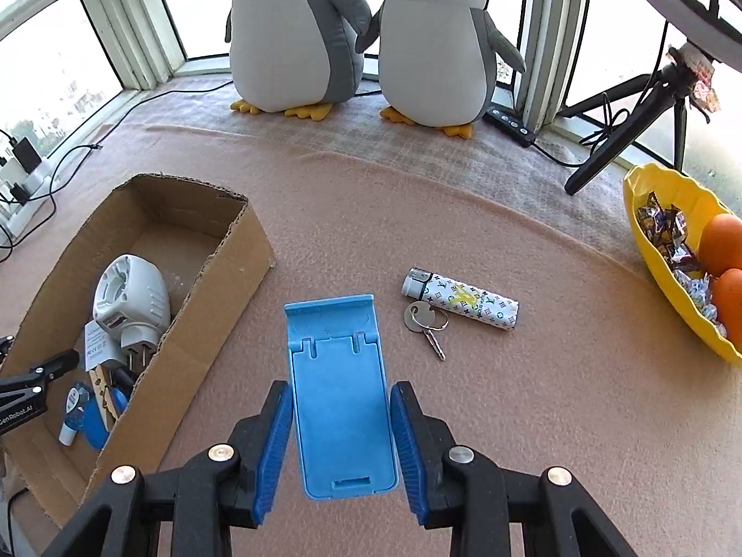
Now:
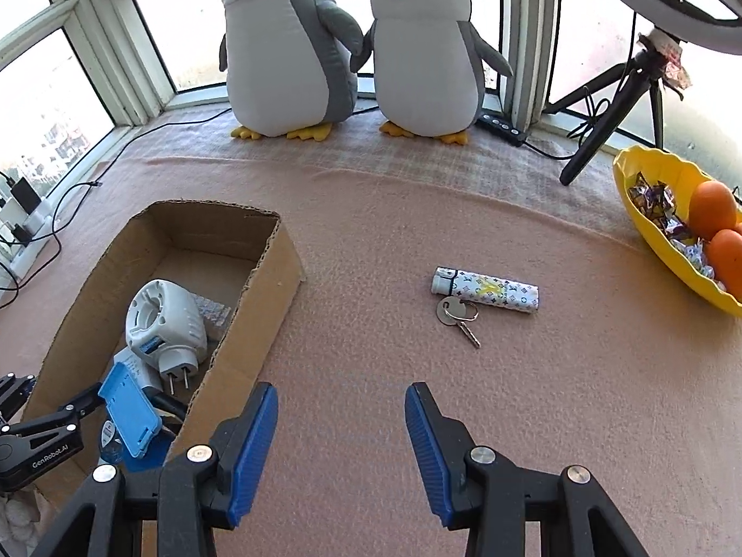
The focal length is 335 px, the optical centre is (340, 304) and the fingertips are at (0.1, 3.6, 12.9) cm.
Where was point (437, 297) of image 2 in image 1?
[407, 300]
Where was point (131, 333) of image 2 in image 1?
[97, 306]
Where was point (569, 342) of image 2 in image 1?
[544, 367]
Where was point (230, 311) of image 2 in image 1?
[187, 294]
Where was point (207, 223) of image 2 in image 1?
[186, 199]
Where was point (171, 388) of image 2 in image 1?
[131, 363]
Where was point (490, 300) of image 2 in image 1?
[463, 311]
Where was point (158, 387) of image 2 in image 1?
[122, 360]
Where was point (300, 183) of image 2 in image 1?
[287, 164]
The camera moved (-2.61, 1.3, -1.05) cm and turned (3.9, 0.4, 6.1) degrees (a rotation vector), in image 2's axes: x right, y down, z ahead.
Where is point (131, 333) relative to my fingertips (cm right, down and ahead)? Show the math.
Same point in image 1: (97, 306)
Lens distortion: too large to triangulate
Depth by eye ≈ 20.5 cm
Right of the camera ≈ -14.9 cm
Down from the camera ≈ 2.1 cm
Offset = (right, down, depth) - fingertips = (-14.9, 2.1, 20.5) - (0.1, 3.6, 12.9) = (-15.0, -1.5, 7.6) cm
Would the fingertips close on that exact spot? no
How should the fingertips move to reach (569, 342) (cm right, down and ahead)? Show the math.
Same point in image 1: (544, 367)
Lens distortion: large, but it has little effect on this depth
Without the rotation = (544, 367) rotated by (-3.9, -0.4, -6.1) degrees = (550, 368)
Disparity in y = 368 - 342 = 26 px
Pixels from centre = 368 - 304 = 64 px
Depth = (focal length · move down - pixels from centre · move ahead) / disparity = (335 · 1.3 - 64 · (-1.05)) / 26 = (435.5 - (-67.2)) / 26 = 502.7 / 26 = 19.3 cm
Right of the camera ≈ 16.0 cm
Down from the camera ≈ 2.7 cm
Offset = (right, down, depth) - fingertips = (16.0, 2.7, 19.3) - (0.1, 3.6, 12.9) = (15.9, -0.9, 6.4) cm
Would the fingertips close on that exact spot? no
